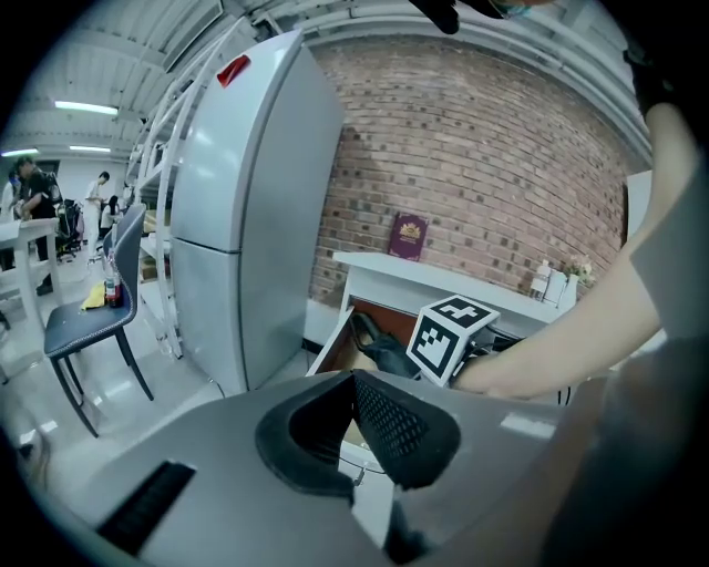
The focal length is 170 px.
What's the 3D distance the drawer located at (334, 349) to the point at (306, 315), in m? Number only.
0.727
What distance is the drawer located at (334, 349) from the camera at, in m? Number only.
0.363
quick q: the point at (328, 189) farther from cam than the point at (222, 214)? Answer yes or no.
Yes
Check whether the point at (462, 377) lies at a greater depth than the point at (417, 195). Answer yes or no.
No
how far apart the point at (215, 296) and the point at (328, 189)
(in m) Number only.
0.796
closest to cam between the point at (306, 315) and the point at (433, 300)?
point at (433, 300)
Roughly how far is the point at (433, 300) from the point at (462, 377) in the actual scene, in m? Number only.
0.198
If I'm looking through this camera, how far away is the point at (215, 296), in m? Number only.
0.458
